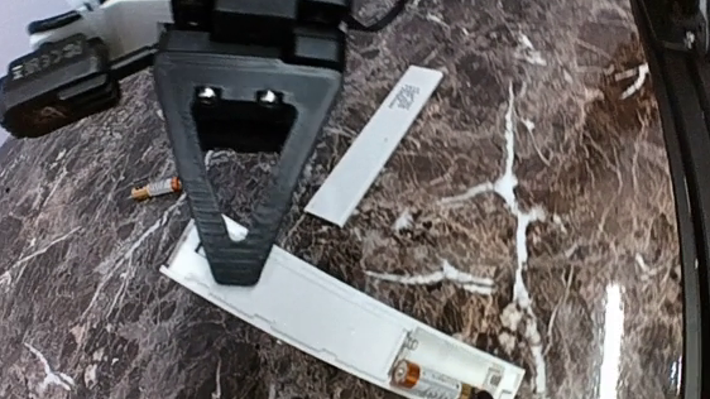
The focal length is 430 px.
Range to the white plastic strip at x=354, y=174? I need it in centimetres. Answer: 28.0
